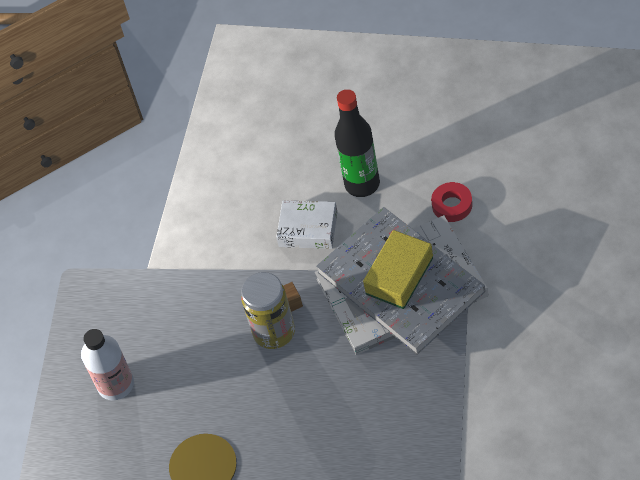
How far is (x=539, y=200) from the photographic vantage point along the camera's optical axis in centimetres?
268.9

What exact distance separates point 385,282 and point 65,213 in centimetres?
158.7

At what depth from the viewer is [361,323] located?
2574 mm

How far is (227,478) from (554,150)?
778 millimetres

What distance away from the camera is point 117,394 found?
2.568m

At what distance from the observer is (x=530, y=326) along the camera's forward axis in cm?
256.2

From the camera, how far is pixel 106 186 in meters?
3.980

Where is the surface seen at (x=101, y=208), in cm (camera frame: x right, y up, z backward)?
(-52.3, 7.5, -394.6)

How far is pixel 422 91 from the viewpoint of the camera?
2843 mm

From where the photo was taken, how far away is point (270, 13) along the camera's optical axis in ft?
13.840

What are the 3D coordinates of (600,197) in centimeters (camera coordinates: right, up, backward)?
(45.5, 6.9, -267.7)

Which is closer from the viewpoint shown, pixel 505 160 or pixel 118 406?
pixel 118 406

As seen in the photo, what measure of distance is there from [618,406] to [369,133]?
0.580 meters

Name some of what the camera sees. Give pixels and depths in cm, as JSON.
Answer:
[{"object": "sponge", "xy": [398, 269], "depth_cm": 254.8}]

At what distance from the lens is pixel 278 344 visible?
2.580 meters

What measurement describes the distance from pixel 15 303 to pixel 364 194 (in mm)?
1363

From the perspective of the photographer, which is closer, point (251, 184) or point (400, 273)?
point (400, 273)
